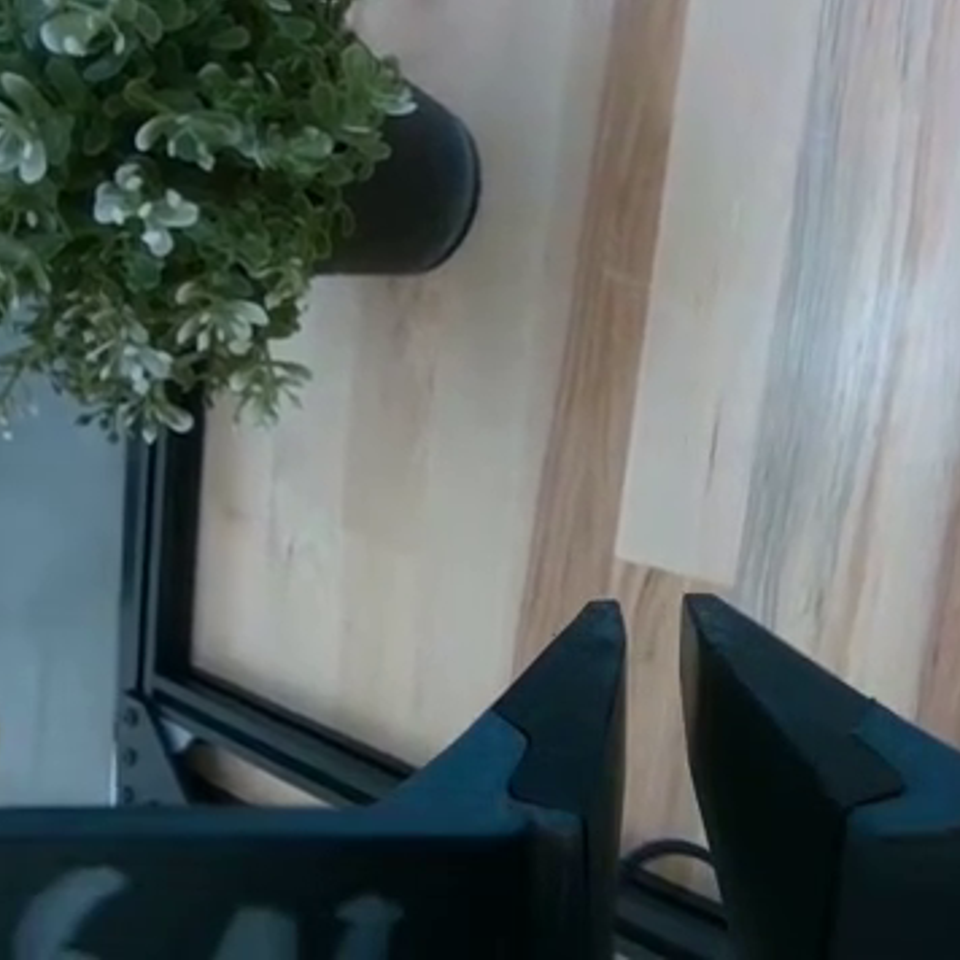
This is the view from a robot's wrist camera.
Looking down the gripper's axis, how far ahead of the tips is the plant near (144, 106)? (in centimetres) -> 9.3 cm
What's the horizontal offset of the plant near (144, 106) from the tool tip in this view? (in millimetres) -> Left: 95 mm
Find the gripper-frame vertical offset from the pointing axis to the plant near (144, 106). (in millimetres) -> Up: 67 mm
